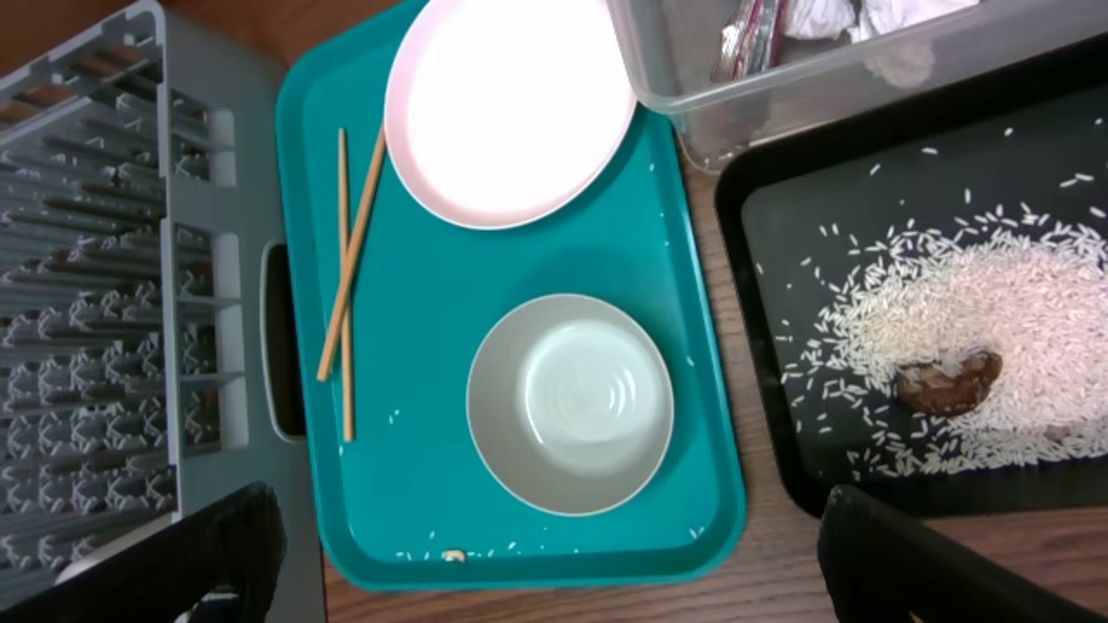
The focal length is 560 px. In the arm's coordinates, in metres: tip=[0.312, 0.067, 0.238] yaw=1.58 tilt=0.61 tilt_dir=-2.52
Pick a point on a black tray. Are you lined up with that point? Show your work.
Black tray: pixel (779, 312)
Going straight down, the gripper lands at: (709, 397)
Gap right in the image ≈ 0.037 m
Gap up in the image ≈ 0.047 m
Image right, in the arm's axes = (cos(yaw), sin(yaw)) = (cos(1.58), sin(1.58)) = (-0.009, 1.000)
Image up, in the arm's axes = (-sin(yaw), cos(yaw)) = (-1.000, -0.009)
Move = gap right × image right + gap up × image up = 0.037 × (-0.009, 1.000) + 0.047 × (-1.000, -0.009) = (-0.047, 0.037) m
New position = tip + move = (0.312, 0.067) + (-0.047, 0.037) = (0.265, 0.104) m
Length of the move = √((-0.047)² + 0.037²) = 0.060 m
Lined up (within 0.02 m)? 0.060 ≥ 0.02, so no
